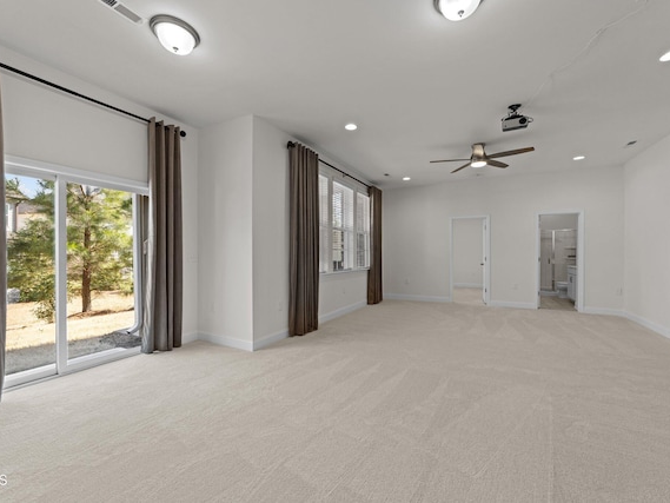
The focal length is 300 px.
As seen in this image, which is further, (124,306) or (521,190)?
(521,190)

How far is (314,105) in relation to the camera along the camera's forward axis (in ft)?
11.1

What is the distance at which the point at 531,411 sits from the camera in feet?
7.20

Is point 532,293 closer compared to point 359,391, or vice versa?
point 359,391

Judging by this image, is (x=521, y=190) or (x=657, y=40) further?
(x=521, y=190)

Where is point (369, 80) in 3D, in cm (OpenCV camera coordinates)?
(33, -162, 286)

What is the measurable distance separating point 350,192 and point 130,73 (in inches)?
158

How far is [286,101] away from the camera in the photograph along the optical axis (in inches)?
131

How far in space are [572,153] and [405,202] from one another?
3.55m

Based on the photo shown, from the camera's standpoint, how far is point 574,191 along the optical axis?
5.94 m

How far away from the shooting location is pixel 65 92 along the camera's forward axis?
2892 mm

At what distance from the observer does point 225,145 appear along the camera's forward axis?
3901 millimetres

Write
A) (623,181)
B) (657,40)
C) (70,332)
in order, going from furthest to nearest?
(623,181) → (70,332) → (657,40)

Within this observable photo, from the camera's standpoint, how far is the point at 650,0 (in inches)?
73.2

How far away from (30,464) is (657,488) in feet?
11.0

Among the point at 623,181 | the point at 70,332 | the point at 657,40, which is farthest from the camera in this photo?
the point at 623,181

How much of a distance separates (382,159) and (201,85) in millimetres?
3198

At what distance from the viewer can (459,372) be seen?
292 cm

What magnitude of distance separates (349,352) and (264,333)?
3.65 ft

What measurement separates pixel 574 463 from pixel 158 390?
9.92 ft

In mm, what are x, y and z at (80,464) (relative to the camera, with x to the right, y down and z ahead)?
(-1420, 1192, 1742)

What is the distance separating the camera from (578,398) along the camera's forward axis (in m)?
2.37

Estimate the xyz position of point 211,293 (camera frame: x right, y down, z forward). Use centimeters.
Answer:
(-162, 56, 404)
